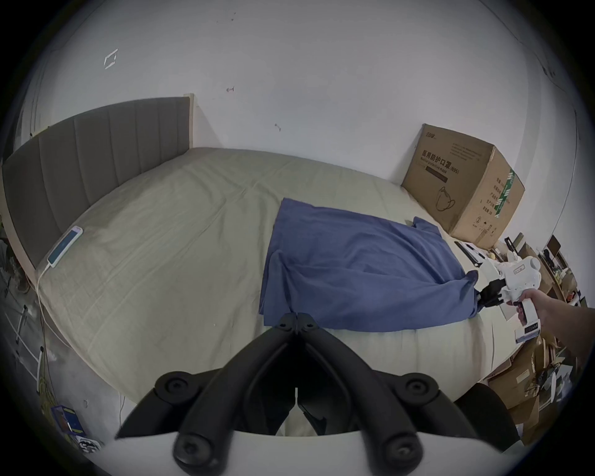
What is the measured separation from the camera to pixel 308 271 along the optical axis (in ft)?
1.02

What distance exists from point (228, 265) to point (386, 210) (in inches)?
23.83

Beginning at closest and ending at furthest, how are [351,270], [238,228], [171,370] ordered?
[171,370] < [351,270] < [238,228]

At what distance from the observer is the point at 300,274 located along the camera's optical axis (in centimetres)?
30.1

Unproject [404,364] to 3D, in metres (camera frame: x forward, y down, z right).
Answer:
(0.197, 0.198, 0.169)

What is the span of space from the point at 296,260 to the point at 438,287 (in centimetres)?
34.5

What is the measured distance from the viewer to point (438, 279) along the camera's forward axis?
1.163 feet

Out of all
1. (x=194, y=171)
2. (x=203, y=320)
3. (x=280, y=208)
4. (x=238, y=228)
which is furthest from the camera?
(x=194, y=171)

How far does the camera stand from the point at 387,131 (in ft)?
2.95

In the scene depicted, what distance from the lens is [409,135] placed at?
2.935ft

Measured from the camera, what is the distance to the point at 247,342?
201mm

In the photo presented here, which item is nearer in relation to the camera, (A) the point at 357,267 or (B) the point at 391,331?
(B) the point at 391,331

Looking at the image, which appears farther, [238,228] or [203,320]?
[238,228]

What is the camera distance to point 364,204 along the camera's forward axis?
0.62 meters

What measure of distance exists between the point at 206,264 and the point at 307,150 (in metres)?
0.98

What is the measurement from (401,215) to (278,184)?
0.51 m

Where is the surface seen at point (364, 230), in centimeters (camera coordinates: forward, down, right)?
(45.2, -2.3, 18.0)

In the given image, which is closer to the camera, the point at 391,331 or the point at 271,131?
the point at 391,331

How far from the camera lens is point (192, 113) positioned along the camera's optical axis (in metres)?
0.82

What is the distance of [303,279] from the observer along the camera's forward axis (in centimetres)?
29.1

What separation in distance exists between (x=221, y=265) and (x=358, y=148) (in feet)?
3.53

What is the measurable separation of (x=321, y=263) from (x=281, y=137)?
0.94 m

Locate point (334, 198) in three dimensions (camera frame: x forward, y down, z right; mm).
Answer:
(605, -142, 130)
